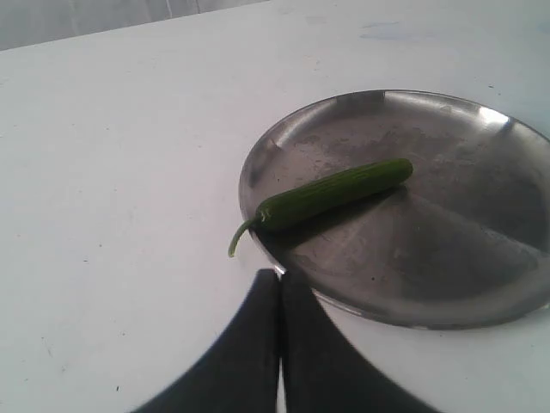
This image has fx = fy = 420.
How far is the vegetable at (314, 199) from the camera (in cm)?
32.8
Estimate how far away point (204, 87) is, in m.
0.503
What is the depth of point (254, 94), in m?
0.480
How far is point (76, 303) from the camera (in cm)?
27.6
